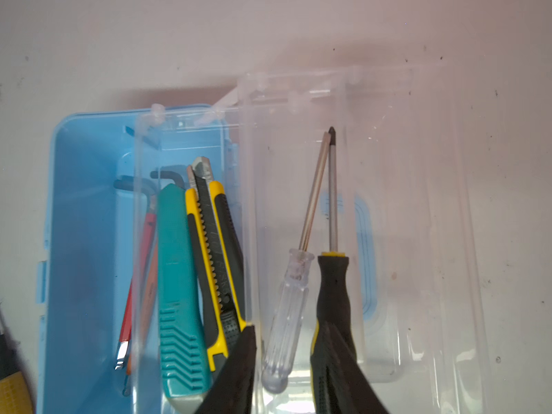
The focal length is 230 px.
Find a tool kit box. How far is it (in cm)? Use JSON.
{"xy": [388, 109], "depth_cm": 26.8}
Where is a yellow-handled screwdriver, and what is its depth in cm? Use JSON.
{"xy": [11, 391], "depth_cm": 23.9}
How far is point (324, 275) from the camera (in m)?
0.13
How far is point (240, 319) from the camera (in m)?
0.16
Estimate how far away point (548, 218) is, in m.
0.25
